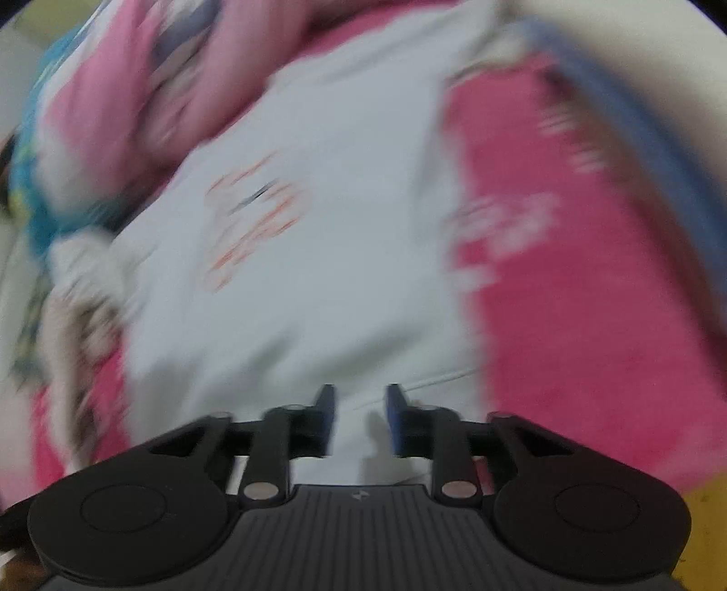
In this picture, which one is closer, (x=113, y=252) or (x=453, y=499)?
(x=453, y=499)

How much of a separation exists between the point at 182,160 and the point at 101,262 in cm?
23.1

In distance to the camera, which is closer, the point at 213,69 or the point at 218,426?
the point at 218,426

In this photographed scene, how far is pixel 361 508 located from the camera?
52 millimetres

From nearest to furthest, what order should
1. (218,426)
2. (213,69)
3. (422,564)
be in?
(422,564), (218,426), (213,69)

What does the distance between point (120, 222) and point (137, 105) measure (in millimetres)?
269

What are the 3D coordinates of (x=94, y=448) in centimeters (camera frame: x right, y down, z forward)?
(-45.4, 23.8, 41.1)

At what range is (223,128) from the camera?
1.553 ft

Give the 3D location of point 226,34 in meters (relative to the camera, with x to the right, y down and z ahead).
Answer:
(-0.206, -0.426, 0.365)

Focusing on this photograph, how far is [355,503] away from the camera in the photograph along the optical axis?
0.177ft

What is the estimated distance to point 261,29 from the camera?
1.178 ft

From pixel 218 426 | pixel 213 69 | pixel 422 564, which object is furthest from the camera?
pixel 213 69

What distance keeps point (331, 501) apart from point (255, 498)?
14 mm

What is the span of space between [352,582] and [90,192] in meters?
0.68

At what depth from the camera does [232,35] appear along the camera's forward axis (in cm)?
36.4

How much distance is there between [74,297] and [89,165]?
22.5 centimetres

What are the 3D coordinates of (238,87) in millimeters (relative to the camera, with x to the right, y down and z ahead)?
(-188, -342, 418)

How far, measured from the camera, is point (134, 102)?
0.37m

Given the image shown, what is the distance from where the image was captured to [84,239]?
438 millimetres

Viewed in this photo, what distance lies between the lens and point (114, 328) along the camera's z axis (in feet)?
1.46

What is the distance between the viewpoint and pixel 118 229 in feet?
1.81

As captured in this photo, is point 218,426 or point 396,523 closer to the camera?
point 396,523
